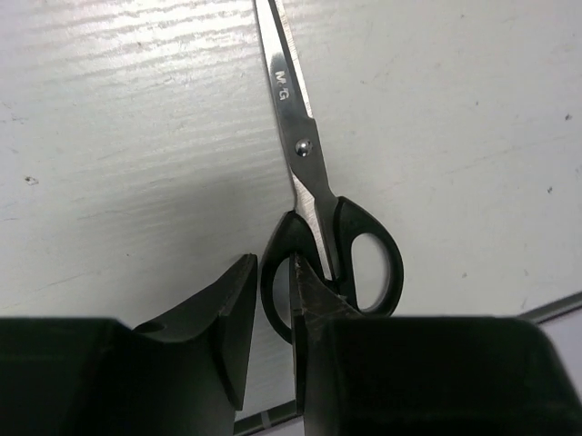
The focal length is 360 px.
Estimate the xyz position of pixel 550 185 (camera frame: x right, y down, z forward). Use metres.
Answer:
(0.129, -0.017, 0.170)

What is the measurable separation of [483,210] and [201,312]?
0.141m

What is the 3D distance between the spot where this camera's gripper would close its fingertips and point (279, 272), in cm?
0.6

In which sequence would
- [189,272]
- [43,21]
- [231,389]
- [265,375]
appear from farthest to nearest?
[265,375] → [189,272] → [43,21] → [231,389]

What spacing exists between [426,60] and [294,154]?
0.065 m

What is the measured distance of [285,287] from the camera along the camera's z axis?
154 millimetres

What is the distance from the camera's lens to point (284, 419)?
0.568 feet

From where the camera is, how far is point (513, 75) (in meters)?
0.150

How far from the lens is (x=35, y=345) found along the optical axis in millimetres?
33

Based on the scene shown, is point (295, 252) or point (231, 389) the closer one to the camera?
point (231, 389)

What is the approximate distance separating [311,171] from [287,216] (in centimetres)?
2.0

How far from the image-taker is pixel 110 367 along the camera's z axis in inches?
1.33

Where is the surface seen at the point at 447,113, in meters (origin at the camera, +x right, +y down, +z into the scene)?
(0.069, -0.045, 0.149)

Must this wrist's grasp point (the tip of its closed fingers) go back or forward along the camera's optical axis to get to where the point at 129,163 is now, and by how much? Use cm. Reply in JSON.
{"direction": "back", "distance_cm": 2.2}

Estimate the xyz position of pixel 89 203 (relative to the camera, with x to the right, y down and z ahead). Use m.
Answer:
(-0.070, -0.006, 0.128)

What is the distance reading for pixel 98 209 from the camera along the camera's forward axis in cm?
12.9

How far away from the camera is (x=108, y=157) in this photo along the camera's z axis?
0.410 feet

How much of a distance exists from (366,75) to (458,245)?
0.090 meters

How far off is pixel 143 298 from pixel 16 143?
0.070 m

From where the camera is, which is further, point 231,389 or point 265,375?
point 265,375

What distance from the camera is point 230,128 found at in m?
0.131

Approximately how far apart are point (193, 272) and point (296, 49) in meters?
0.093

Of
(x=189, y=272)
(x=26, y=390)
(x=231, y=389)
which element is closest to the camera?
(x=26, y=390)

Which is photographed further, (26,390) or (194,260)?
(194,260)

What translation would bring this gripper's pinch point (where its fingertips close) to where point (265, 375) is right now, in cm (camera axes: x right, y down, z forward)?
(-0.3, 5.5, 1.5)

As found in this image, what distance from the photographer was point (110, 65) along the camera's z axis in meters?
0.117

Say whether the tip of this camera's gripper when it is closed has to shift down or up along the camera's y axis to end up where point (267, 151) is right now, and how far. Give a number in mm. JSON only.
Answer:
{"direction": "up", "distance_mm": 44}
